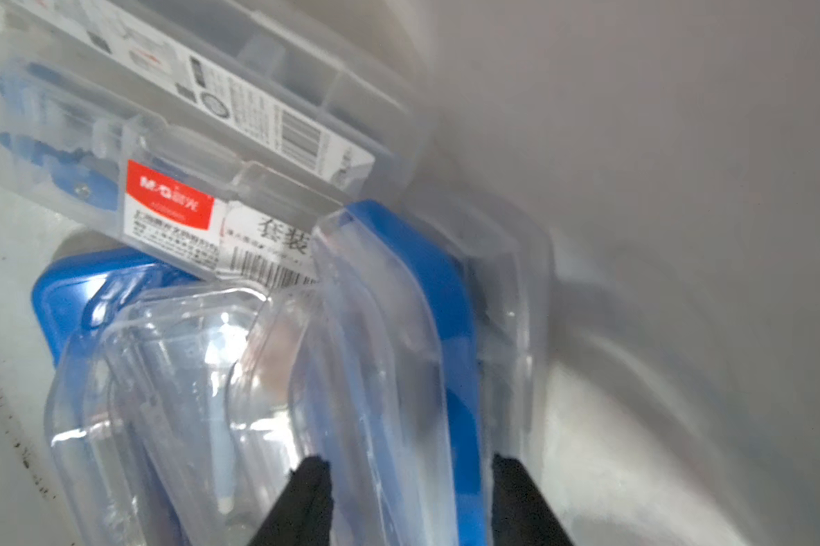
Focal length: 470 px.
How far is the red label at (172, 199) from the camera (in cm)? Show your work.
Physical size ≈ 2.4 cm
Opposite edges: (127, 178), (211, 217)
Size in the image = √((211 − 127)² + (217 − 178)²) = 93 px
Depth = focal length × physical size ÷ size in the image = 470 × 2.4 ÷ 93 = 12.1 cm
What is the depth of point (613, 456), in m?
0.128
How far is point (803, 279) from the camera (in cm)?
8.5
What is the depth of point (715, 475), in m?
0.109
